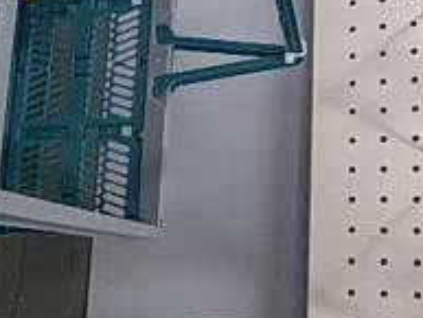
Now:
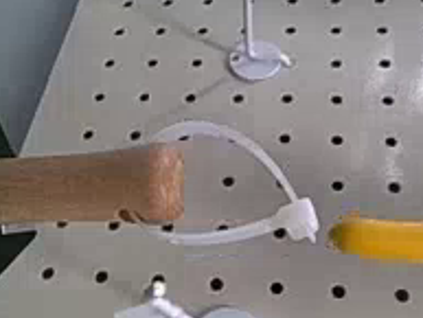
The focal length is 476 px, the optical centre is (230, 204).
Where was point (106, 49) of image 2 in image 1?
[346, 156]
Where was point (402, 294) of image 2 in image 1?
out of view
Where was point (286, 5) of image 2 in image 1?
out of view
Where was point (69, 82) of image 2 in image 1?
[327, 186]
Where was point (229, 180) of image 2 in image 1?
out of view
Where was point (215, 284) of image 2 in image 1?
out of view
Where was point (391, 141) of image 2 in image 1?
out of view
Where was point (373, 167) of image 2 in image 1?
out of view
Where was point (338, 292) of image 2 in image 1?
out of view
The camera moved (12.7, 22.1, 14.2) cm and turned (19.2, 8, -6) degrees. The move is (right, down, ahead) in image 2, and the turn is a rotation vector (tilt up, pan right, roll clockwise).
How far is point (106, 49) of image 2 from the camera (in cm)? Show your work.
Same point in image 1: (346, 156)
Lens distortion: small
Corrected for the turn = (346, 156) rotated by (-19.2, -8, 6) degrees = (275, 326)
Shift in y = 326 - 49 = 277 px
Pixels from centre = 326 - 204 = 122 px
Depth = (focal length · move down - pixels from centre · move ahead) / shift = (476 · 22.1 - 122 · 14.2) / 277 = (10519.6 - 1732.4) / 277 = 8787.2 / 277 = 31.7 cm
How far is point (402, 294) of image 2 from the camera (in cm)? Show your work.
Same point in image 1: out of view, so can't triangulate
Estimated depth ≈ 22.0 cm
